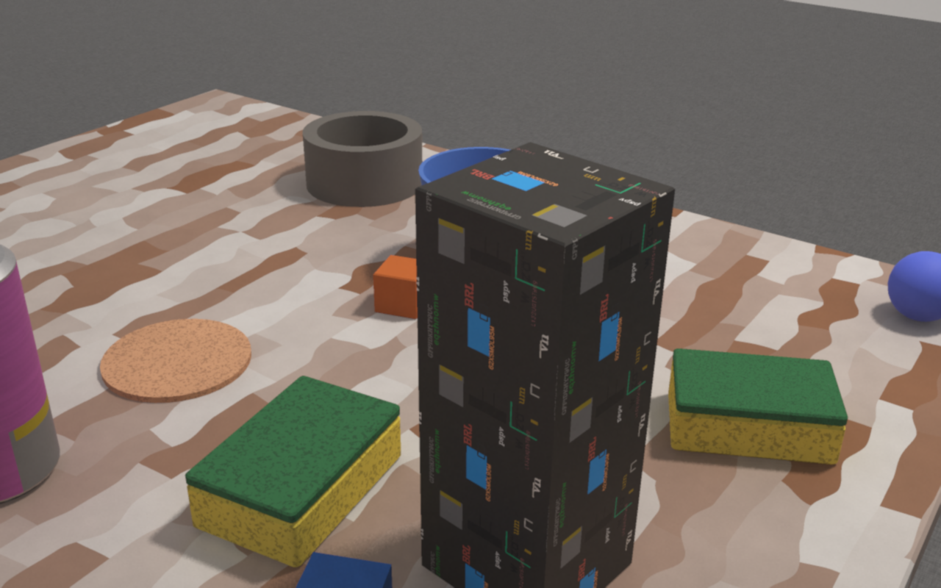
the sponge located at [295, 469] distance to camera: 48.1 cm
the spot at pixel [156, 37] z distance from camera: 411.3 cm
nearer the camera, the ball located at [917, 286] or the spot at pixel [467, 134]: the ball located at [917, 286]
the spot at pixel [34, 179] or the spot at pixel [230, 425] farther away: the spot at pixel [34, 179]
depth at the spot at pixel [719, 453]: 54.7 cm
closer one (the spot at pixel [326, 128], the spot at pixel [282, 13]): the spot at pixel [326, 128]
